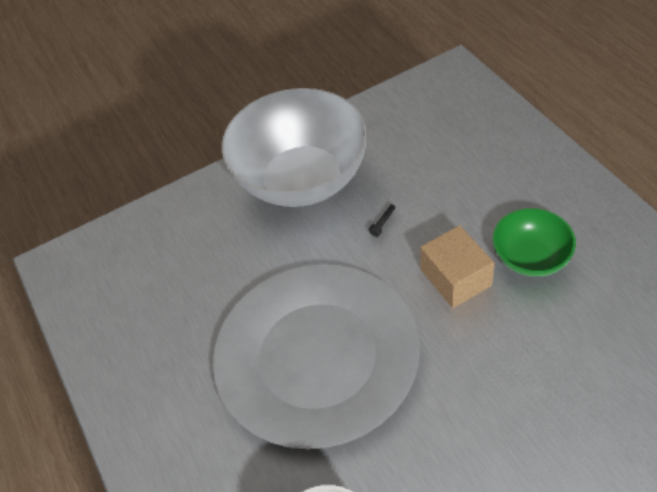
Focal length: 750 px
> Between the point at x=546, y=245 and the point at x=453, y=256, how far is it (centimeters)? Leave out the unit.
12.2
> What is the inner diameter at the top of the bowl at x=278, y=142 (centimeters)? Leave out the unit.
16.8
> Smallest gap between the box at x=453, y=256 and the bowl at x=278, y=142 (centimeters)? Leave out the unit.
12.3
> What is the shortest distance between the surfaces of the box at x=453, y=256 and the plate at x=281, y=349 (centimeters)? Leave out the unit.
4.3
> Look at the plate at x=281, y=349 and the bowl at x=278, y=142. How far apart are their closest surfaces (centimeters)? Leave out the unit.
7.5
